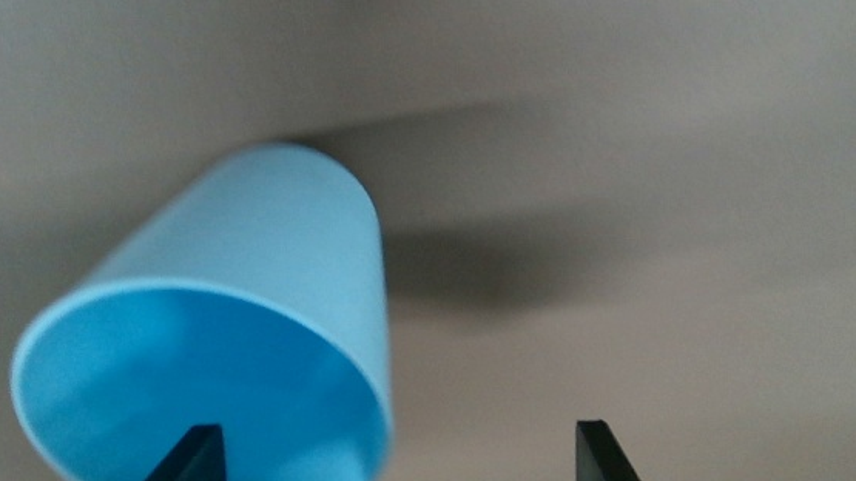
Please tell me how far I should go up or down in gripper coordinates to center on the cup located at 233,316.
Move the gripper 1.0 inches up.
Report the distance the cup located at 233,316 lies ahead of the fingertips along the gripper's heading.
It's 1.0 inches.
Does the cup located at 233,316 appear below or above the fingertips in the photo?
The cup located at 233,316 appears above the fingertips in the photo.
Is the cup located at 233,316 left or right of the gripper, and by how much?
2.1 inches left, roughly.
